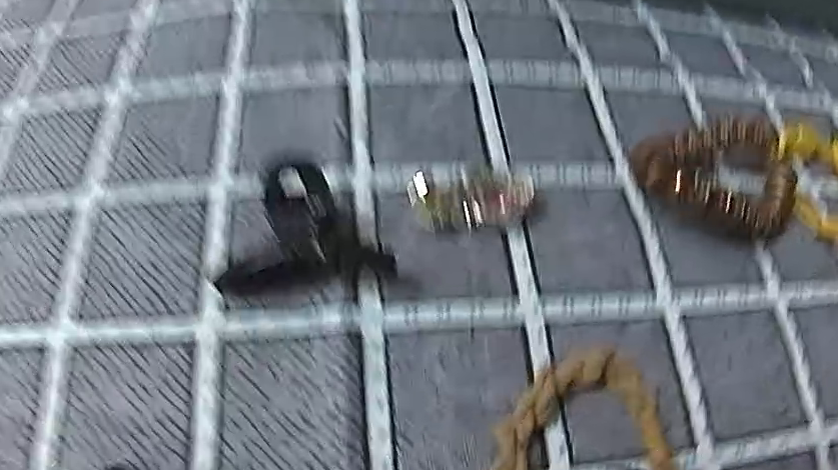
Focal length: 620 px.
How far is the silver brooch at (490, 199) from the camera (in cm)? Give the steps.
Real span ≈ 3.4 cm
Endpoints: (411, 202), (535, 198)
Span in the image = √((535 − 411)² + (202 − 198)²) = 124 px
Depth = focal length × real span / span in the image = 620 × 3.4 / 124 = 17.0 cm
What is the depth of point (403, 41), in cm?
19.4
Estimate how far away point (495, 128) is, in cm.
17.6
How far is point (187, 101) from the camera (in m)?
0.179
